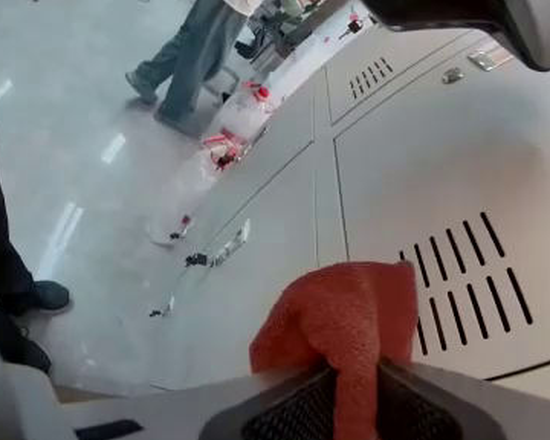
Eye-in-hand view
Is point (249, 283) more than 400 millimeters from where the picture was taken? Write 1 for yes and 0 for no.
0
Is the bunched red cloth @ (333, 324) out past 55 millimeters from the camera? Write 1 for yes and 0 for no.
1
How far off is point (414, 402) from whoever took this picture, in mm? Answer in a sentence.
The camera is 51 millimeters from point (414, 402).
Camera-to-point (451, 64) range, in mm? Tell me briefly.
159 millimeters, roughly.
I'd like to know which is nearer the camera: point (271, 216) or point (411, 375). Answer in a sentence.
Point (411, 375) is closer to the camera.
